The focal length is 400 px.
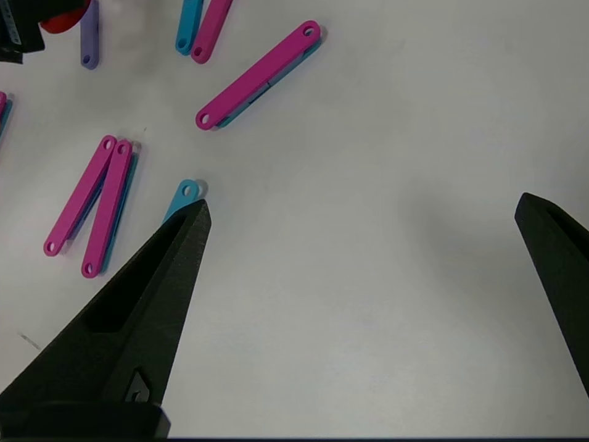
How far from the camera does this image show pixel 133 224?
0.380 meters

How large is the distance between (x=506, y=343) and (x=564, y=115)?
15.2 cm

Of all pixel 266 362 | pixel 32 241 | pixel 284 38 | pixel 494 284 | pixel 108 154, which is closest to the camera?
pixel 494 284

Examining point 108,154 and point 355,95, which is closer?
point 355,95

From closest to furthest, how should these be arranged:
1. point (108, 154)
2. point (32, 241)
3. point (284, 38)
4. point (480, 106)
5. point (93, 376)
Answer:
point (93, 376)
point (480, 106)
point (284, 38)
point (108, 154)
point (32, 241)

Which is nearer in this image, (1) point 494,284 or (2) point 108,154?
(1) point 494,284

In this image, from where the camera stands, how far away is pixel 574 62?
0.814ft

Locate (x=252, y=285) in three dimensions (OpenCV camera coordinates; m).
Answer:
(-0.032, 0.050, 0.316)

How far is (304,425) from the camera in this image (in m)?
0.277

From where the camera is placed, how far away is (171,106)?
1.276 ft

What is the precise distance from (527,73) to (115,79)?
381 millimetres

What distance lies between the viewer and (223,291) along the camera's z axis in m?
0.326

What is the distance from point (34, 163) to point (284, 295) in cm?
33.2

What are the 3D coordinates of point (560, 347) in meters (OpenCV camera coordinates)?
(0.158, 0.075, 0.222)

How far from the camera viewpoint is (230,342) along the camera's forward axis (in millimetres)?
314

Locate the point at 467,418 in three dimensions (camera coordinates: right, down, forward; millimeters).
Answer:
(106, 121, 235)

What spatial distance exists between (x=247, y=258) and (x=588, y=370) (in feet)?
0.853

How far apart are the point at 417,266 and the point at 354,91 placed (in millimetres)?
144

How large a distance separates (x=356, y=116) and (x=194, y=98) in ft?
0.521

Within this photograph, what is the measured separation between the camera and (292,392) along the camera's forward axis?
0.937 ft

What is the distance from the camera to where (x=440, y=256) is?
0.261 metres

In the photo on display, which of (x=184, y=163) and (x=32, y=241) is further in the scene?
(x=32, y=241)

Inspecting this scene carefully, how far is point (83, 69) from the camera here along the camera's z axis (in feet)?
1.485
